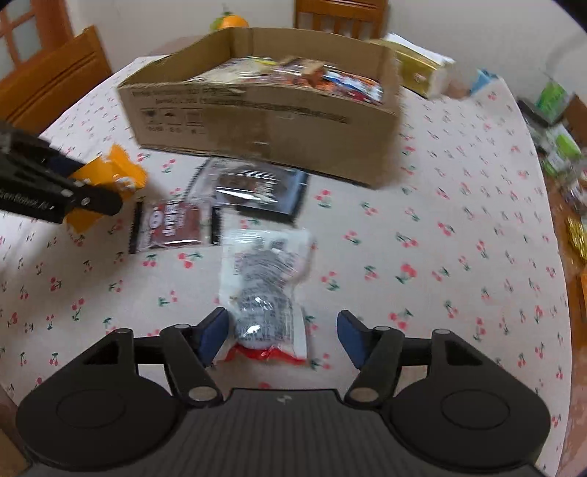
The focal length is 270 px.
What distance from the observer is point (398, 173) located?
23.6 cm

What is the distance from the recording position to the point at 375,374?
2.55 inches

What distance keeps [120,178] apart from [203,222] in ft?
0.246

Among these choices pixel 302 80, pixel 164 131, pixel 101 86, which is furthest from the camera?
pixel 101 86

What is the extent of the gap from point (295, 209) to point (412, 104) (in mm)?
278

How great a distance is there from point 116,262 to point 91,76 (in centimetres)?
54.4

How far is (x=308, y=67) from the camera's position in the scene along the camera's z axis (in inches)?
11.52

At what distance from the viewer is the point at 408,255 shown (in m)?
0.189

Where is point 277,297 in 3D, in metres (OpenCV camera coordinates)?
(-0.004, 0.026, 0.159)

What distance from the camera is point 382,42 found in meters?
0.336

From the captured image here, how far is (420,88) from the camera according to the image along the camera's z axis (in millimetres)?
329

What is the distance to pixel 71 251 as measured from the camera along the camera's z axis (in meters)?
0.186

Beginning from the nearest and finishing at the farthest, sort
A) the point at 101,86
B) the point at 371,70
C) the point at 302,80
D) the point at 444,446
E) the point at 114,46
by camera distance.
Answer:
the point at 444,446 < the point at 302,80 < the point at 371,70 < the point at 101,86 < the point at 114,46

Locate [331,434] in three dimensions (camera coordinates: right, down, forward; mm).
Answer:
(9, 35, 44)

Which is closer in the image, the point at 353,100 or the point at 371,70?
the point at 353,100

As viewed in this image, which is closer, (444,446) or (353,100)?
(444,446)

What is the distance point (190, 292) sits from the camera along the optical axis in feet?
0.565

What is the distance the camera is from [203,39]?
27.4 centimetres

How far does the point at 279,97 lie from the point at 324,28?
110.4 centimetres

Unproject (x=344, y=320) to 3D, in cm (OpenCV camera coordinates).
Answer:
(2.8, 3.1, 11.9)

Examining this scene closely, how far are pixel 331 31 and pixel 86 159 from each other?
44.17 inches

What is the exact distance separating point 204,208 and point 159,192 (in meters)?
0.053

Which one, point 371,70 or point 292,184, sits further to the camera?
point 371,70
